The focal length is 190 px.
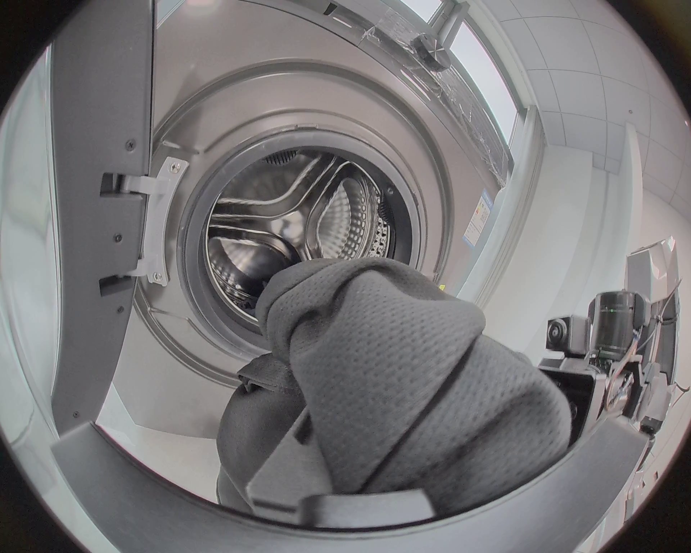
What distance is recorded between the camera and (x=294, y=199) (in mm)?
427

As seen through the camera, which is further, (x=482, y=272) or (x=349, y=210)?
(x=482, y=272)

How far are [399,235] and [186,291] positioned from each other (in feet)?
0.983

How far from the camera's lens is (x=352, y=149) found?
0.572 ft

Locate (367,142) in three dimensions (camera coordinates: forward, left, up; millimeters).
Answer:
(177, -25, 147)

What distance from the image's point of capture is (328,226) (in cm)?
51.9

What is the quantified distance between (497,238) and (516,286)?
723 millimetres

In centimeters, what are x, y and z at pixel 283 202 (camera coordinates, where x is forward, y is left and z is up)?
(42.0, 15.0, 17.7)

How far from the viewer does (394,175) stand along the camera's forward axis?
20.5cm

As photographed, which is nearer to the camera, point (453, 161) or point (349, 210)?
point (453, 161)

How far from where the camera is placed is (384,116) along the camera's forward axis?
17.4 cm

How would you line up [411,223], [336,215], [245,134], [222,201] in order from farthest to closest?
[336,215]
[222,201]
[411,223]
[245,134]

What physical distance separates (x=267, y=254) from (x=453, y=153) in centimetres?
46.0

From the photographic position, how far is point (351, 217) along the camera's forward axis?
21.23 inches

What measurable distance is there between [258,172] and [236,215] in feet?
0.372

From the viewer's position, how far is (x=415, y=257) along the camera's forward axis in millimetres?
278

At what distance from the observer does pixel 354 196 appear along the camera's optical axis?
20.20 inches

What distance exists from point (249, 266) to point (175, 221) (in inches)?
13.47

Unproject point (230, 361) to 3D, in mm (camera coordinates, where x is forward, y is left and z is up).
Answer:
(231, 167, -124)

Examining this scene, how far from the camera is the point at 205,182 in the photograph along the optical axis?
0.136m

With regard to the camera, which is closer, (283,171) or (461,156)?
(461,156)

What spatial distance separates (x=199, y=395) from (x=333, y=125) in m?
0.427

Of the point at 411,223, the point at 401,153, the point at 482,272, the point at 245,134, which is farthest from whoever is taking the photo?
the point at 482,272
